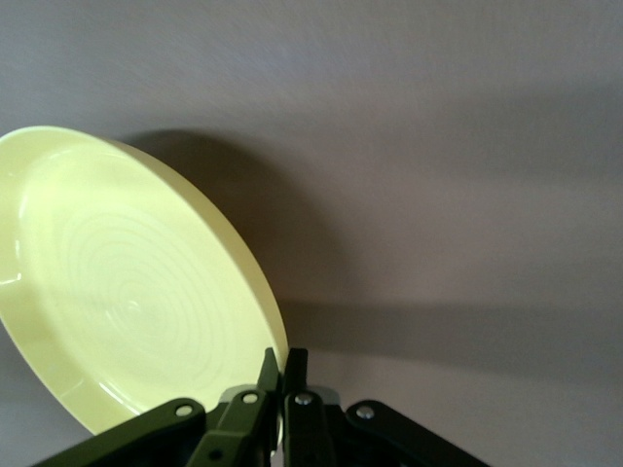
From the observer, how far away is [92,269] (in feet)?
0.619

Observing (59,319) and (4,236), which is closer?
(4,236)

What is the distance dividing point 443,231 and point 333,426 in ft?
0.283

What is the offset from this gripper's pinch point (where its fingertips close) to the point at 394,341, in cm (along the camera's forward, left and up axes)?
(1.4, -4.9, 1.0)

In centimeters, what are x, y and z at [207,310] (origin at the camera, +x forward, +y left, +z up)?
(17.1, 4.8, -3.4)

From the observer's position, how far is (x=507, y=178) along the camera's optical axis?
14.0 centimetres

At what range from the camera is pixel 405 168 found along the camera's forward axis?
149mm

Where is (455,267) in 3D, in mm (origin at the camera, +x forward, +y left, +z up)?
(157, -59, -13)

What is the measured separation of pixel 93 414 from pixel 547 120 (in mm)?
264

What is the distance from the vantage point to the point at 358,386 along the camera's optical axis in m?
0.194

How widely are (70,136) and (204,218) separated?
0.066m

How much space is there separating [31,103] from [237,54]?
116 mm

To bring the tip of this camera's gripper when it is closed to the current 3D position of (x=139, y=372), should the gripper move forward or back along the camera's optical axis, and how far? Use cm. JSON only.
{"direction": "forward", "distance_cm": 4.4}

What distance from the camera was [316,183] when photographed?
0.161 metres

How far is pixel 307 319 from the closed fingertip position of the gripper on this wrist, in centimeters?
3.0

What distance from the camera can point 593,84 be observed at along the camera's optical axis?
4.84 inches

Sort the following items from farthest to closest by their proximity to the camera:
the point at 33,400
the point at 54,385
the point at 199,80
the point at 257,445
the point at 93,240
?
the point at 33,400, the point at 54,385, the point at 93,240, the point at 199,80, the point at 257,445

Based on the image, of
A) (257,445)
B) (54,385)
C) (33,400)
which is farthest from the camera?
(33,400)

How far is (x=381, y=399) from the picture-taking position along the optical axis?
193 mm

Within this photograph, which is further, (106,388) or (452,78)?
(106,388)

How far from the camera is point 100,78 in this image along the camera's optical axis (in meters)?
0.171

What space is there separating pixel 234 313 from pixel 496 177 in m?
0.120

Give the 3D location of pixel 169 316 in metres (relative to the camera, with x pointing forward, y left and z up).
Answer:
(0.182, 0.070, -0.040)

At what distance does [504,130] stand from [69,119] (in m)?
0.196

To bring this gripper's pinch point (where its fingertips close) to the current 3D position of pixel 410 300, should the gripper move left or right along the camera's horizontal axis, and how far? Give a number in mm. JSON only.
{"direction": "right", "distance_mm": 54}

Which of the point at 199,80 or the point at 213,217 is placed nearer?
the point at 213,217

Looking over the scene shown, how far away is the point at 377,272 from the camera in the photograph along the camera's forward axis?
0.168 meters
